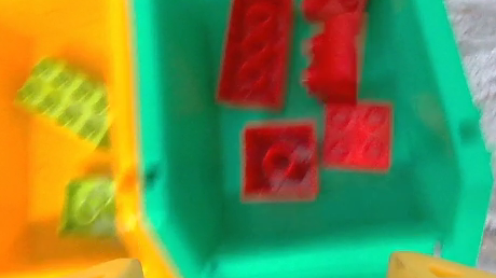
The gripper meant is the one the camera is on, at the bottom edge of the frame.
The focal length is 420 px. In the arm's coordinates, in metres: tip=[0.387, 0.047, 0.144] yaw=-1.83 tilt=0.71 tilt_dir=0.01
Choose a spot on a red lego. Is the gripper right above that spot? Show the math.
Red lego: at (262, 13)
Going straight down, the gripper lands at: (310, 248)
Gap right in the image ≈ -0.022 m
Gap up in the image ≈ 0.116 m
Image right, in the arm's axes = (cos(yaw), sin(yaw)) = (cos(-1.83), sin(-1.83)) = (-0.256, -0.967)
Image up, in the arm's axes = (-sin(yaw), cos(yaw)) = (0.967, -0.256)
Move = gap right × image right + gap up × image up = -0.022 × (-0.256, -0.967) + 0.116 × (0.967, -0.256) = (0.118, -0.008) m
New position = tip + move = (0.387, 0.047) + (0.118, -0.008) = (0.505, 0.039) m
Distance to move = √(0.118² + (-0.008)²) = 0.118 m
Lined up (within 0.02 m)? 0.118 ≥ 0.02, so no
